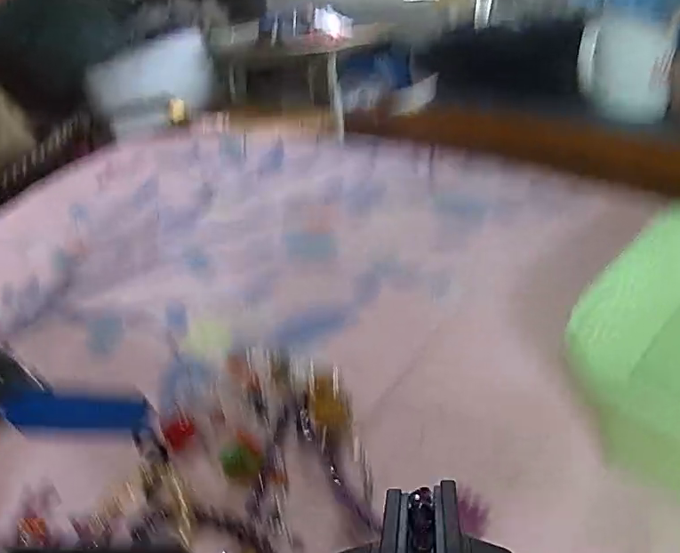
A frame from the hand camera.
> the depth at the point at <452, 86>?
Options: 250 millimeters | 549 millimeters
549 millimeters
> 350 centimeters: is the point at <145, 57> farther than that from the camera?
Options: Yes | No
No
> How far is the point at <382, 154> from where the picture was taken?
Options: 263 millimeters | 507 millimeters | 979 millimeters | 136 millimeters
507 millimeters
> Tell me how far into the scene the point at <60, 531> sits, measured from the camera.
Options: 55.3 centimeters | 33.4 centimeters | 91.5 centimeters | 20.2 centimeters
20.2 centimeters
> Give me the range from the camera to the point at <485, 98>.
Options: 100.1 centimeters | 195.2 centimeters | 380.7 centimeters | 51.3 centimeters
51.3 centimeters
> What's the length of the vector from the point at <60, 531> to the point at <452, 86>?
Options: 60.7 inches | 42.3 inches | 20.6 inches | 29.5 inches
20.6 inches
